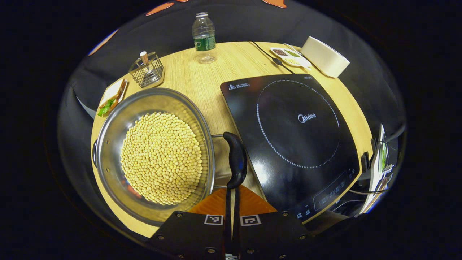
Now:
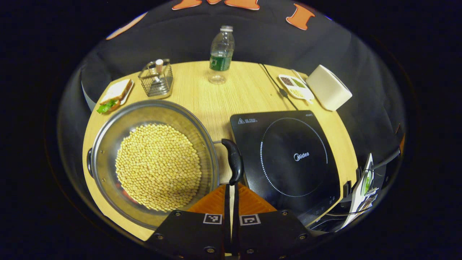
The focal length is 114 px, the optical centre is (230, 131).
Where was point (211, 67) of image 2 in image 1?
[197, 49]
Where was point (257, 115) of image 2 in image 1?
[249, 79]
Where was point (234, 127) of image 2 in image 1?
[225, 94]
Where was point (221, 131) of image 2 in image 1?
[215, 102]
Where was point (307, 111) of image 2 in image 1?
[305, 74]
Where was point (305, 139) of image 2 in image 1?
[307, 99]
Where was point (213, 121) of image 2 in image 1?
[207, 94]
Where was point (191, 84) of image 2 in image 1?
[181, 69]
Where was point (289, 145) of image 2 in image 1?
[291, 107]
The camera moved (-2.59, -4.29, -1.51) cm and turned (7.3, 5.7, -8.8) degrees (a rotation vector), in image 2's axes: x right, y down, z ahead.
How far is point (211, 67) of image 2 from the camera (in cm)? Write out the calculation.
In image 1: (197, 49)
Lens distortion: too large to triangulate
Estimated depth ≈ 27.8 cm
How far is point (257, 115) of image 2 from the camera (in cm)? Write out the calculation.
In image 1: (249, 79)
Lens distortion: too large to triangulate
Estimated depth ≈ 23.2 cm
